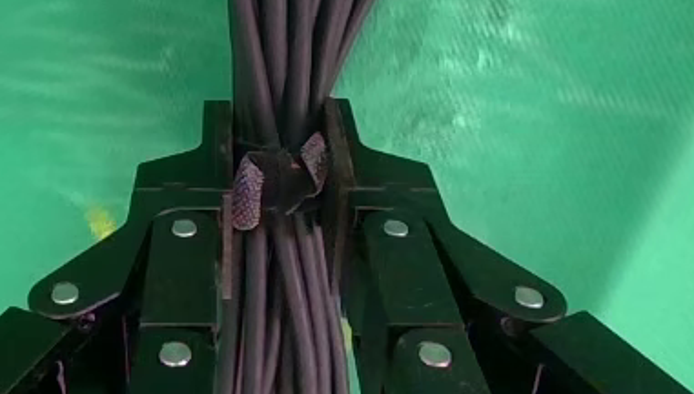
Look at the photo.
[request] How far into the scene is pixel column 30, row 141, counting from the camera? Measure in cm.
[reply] 18.4 centimetres.
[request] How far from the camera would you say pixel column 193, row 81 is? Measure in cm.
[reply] 18.3 centimetres from the camera.
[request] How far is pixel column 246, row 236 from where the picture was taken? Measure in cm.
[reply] Estimated at 15.6 centimetres.
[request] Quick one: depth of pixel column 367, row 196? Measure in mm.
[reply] The camera is 135 millimetres from pixel column 367, row 196.
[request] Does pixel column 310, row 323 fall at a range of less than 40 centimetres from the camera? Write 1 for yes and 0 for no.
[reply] 1
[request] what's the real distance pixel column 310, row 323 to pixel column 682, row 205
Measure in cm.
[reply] About 9.9 centimetres apart.
